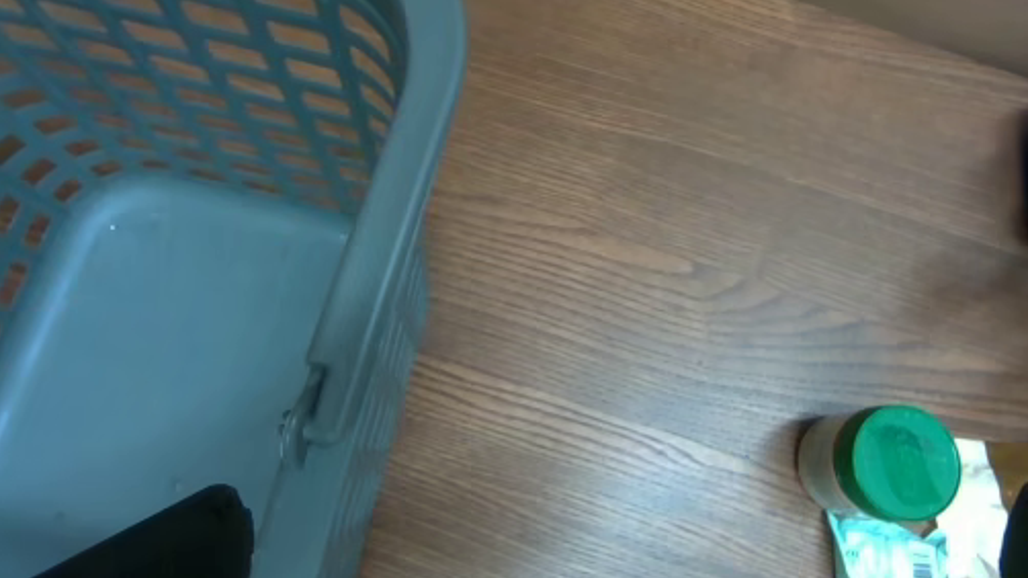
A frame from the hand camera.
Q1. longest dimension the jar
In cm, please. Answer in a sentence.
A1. The longest visible dimension of the jar is 9.7 centimetres.

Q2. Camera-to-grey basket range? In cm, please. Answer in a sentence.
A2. In this image, the depth of the grey basket is roughly 28.8 centimetres.

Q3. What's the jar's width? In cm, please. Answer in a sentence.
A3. The estimated width of the jar is 6.1 centimetres.

